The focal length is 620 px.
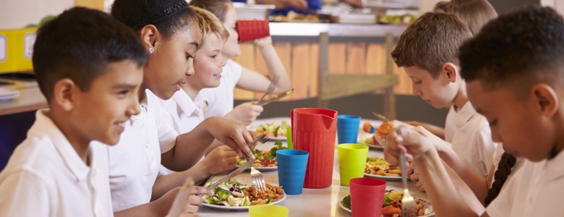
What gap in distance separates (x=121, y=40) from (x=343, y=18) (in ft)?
14.3

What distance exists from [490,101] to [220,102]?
1.96 meters

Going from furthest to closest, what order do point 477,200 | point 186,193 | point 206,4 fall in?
point 206,4
point 477,200
point 186,193

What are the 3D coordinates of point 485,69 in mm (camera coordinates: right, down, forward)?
(357, -68, 1085)

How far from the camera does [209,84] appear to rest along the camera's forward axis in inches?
94.7

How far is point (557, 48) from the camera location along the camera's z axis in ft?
3.34

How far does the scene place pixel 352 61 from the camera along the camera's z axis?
18.2ft

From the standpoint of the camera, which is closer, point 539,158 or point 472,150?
point 539,158

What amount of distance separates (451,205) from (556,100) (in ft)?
1.56

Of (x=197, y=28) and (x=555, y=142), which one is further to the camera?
(x=197, y=28)

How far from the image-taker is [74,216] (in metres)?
1.18

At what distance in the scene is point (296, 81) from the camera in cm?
533

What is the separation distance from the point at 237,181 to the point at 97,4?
3170 mm

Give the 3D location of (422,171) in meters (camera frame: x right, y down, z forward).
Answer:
(0.32, 0.15, 1.42)

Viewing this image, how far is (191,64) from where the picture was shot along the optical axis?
1809 mm

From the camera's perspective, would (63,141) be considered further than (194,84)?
No

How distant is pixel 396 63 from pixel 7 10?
319 centimetres

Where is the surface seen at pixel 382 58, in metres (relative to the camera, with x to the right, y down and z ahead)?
(0.90, -0.45, 5.51)

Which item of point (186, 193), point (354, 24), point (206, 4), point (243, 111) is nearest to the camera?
point (186, 193)

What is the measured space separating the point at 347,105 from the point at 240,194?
14.3ft

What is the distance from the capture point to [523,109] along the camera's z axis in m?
1.04

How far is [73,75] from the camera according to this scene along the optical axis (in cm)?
114

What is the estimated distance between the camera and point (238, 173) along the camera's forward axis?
5.47 ft
